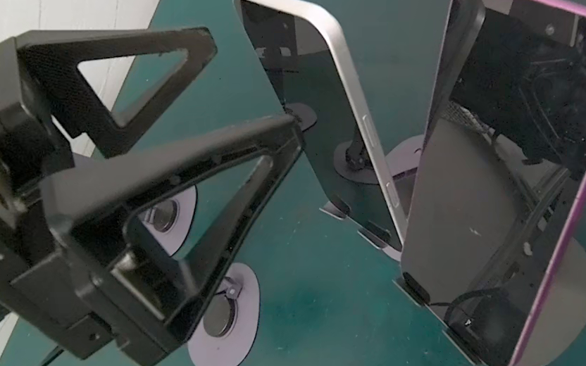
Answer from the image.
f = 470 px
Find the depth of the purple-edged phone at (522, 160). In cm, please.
16 centimeters

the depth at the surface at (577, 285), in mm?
244 millimeters

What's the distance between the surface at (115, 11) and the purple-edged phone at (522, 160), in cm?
69 centimeters

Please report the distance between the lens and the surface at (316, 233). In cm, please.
38 centimeters

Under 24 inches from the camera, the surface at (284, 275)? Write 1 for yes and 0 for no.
1

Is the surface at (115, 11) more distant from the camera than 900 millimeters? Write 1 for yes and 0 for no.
0

